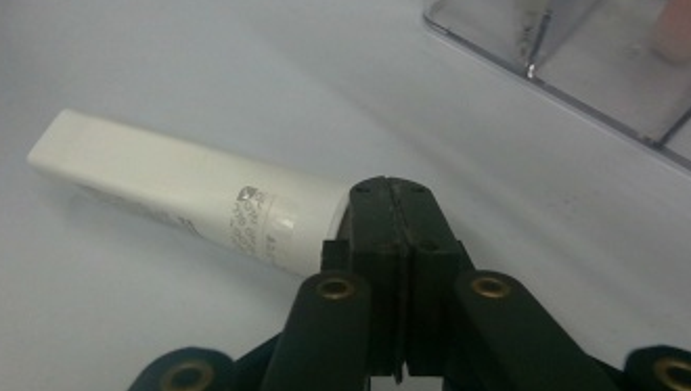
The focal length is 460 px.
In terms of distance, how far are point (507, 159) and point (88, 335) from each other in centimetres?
12.1

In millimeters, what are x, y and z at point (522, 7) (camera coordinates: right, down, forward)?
(49, -52, 125)

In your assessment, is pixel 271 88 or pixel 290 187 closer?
pixel 290 187

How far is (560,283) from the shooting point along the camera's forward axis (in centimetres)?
11.1

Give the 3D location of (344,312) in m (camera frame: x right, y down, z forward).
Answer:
(0.000, 0.016, 0.064)

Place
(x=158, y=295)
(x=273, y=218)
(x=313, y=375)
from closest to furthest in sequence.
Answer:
(x=313, y=375), (x=273, y=218), (x=158, y=295)

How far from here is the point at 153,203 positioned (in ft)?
0.371

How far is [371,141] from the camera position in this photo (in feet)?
0.445

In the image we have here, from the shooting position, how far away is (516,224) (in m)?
0.119

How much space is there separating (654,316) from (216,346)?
0.343 ft

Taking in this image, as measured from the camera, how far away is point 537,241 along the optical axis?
0.384 ft

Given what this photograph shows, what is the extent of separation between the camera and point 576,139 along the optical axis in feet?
0.425

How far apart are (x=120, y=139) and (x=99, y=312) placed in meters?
0.046

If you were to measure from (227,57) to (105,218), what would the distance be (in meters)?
0.067

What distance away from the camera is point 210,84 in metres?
0.152

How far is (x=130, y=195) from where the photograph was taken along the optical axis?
11.4cm

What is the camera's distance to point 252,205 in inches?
4.21

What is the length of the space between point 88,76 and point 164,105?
3.4cm

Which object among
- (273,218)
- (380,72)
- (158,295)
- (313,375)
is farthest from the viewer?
(380,72)

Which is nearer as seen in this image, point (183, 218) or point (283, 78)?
point (183, 218)

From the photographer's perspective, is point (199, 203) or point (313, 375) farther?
point (199, 203)

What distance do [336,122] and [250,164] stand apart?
38mm

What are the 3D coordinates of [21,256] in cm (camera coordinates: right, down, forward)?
(-9.2, 1.7, 12.9)
